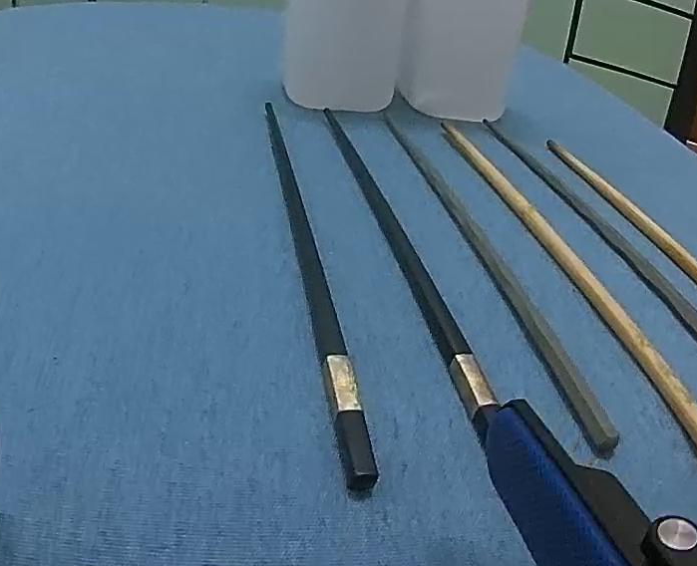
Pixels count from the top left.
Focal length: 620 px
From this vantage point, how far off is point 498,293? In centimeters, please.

Approx. 22 centimeters.

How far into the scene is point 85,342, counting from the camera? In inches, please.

Approx. 6 inches.

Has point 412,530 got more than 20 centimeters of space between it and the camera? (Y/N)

N.

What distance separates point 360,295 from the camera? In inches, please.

Approx. 8 inches.

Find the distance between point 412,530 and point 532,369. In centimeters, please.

Approx. 7 centimeters.

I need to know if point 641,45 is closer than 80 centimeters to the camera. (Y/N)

N.

